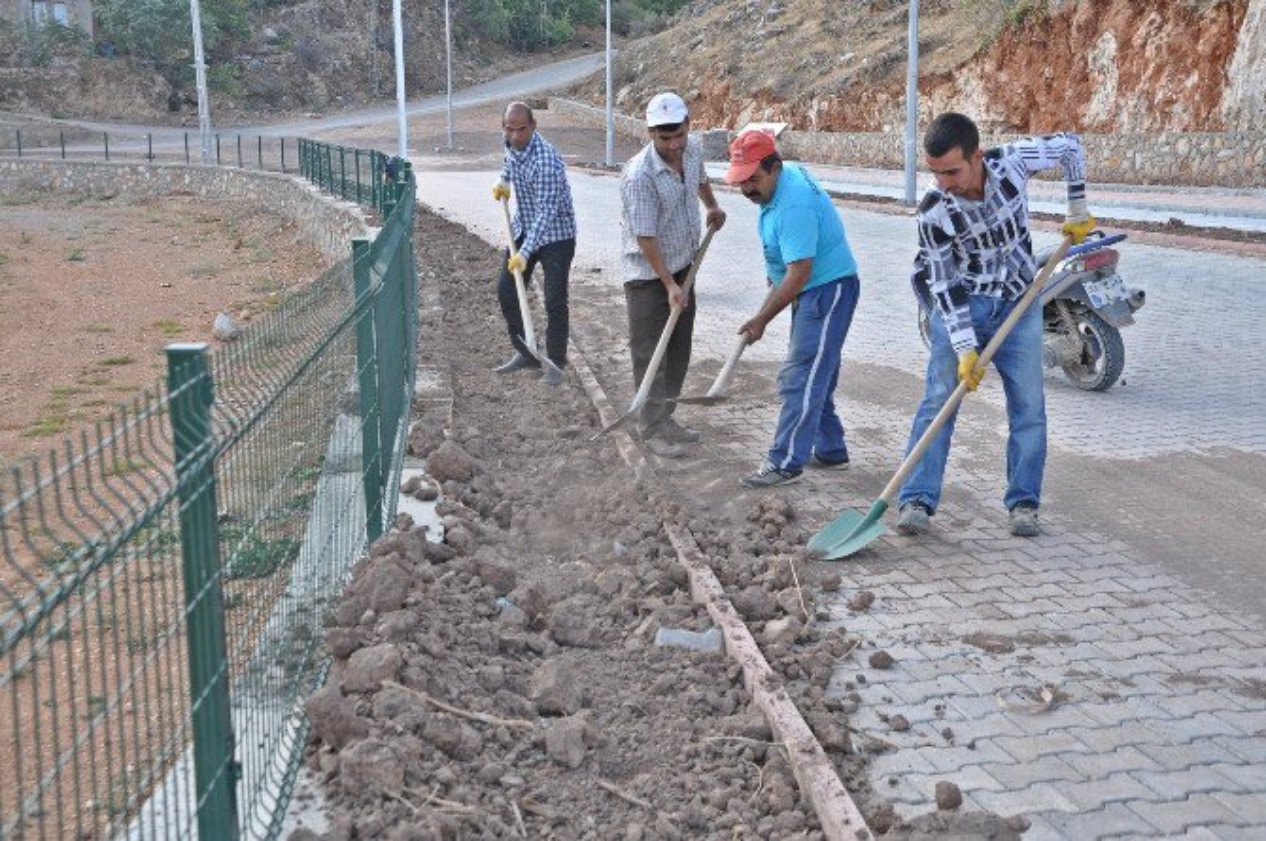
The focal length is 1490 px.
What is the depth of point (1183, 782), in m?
4.125
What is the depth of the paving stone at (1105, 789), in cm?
406.6
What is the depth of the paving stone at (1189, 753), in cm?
431.2
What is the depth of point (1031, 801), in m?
4.027
